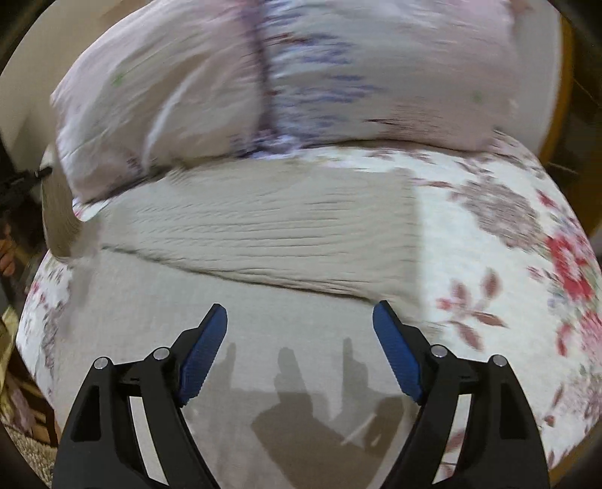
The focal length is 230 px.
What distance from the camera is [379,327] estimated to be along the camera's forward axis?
105mm

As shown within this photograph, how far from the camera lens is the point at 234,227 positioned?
22.4cm

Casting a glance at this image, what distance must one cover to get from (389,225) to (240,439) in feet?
0.710

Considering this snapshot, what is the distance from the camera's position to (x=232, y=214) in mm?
234

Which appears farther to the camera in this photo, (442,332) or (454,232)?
(454,232)

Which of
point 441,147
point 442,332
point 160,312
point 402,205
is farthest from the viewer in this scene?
point 441,147

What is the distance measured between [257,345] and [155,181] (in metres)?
0.300

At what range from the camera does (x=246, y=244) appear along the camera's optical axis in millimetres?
209

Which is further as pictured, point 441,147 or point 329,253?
point 441,147

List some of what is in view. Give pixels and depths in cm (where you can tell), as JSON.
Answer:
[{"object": "flowered bed cover", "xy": [489, 241], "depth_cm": 18.3}, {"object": "beige ribbed cloth", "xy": [263, 226], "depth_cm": 21.9}, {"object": "large pale pink pillow", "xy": [263, 75], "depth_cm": 23.7}, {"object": "patterned carpet", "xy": [35, 454]}]

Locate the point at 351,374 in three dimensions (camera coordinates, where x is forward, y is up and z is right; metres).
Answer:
(0.137, -0.084, 0.034)

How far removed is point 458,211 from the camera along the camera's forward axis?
211 mm

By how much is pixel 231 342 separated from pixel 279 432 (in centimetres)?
7.6

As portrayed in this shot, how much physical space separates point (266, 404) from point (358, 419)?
0.063m

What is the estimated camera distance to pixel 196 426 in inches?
4.67

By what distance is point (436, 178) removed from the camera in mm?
246

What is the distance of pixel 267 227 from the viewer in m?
0.218

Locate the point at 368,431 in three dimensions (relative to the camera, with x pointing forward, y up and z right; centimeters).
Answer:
(11.0, -11.8, 4.4)
